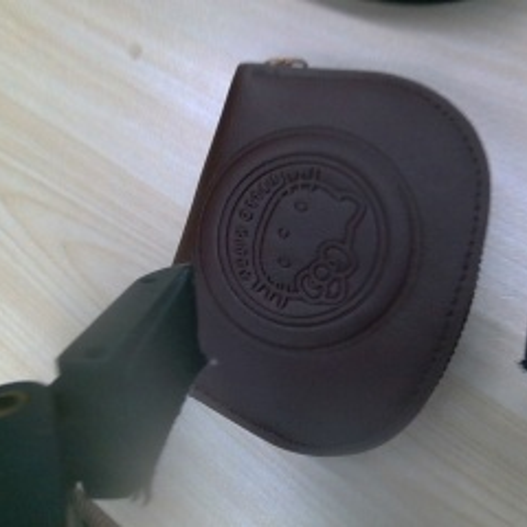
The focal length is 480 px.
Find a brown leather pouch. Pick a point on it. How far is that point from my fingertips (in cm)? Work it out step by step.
Where the fingertips would meet: at (357, 291), depth ≈ 11.2 cm
Brown leather pouch: at (332, 240), depth ≈ 13.2 cm
Forward = object depth - fingertip depth = 13.2 - 11.2 = 2.0 cm
Right of the fingertips ≈ -0.5 cm
Down from the fingertips ≈ -1.3 cm
Straight-line distance = √(forward² + right² + down²) = √(2.0² + (-0.5)² + (-1.3)²) = 2.4 cm
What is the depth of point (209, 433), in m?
0.164
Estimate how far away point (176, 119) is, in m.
0.180
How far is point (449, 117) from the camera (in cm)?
12.8
